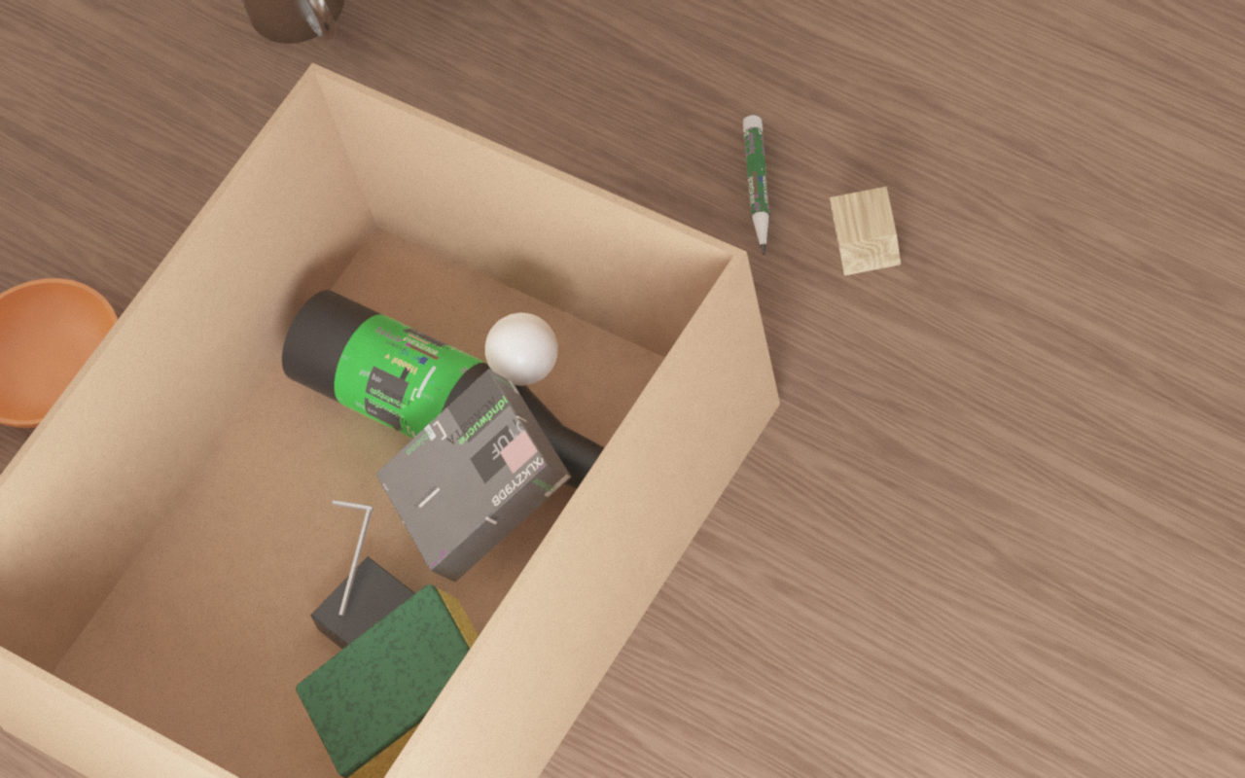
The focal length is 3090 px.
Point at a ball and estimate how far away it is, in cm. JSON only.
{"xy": [521, 348], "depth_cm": 180.3}
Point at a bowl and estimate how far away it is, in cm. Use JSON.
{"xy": [46, 343], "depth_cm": 196.0}
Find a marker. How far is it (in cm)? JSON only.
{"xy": [757, 177], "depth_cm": 193.0}
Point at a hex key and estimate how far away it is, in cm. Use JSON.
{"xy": [358, 548], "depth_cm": 181.4}
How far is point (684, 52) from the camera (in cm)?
200.3
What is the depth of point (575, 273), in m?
1.856
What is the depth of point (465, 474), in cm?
177.4
